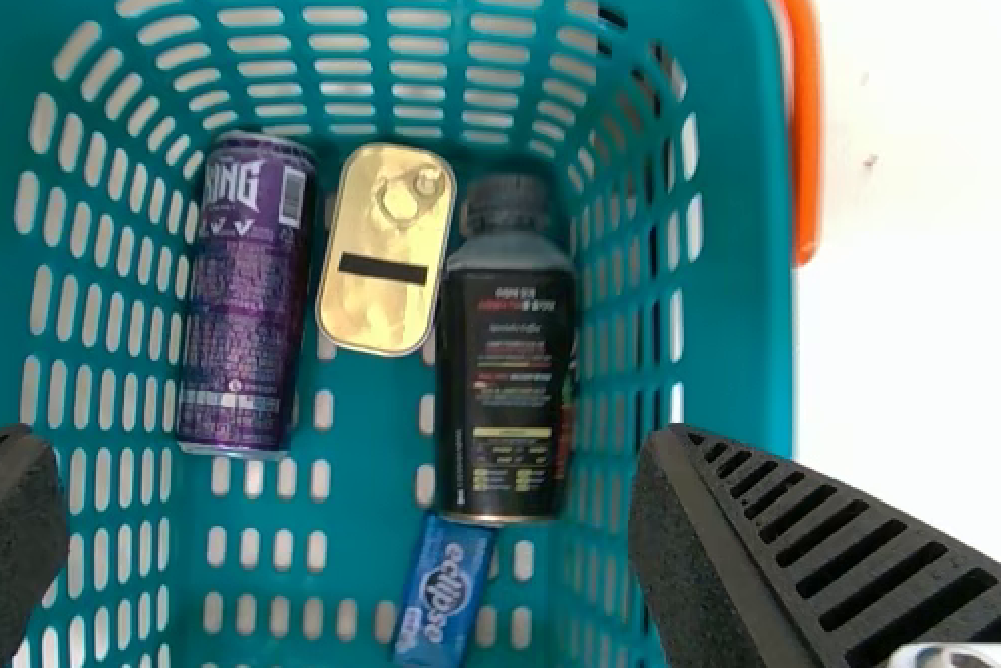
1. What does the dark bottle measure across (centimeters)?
Close to 6.3 cm.
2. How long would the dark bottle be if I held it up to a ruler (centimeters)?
close to 16.7 cm
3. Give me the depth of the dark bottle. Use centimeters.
It's 35.6 cm away.
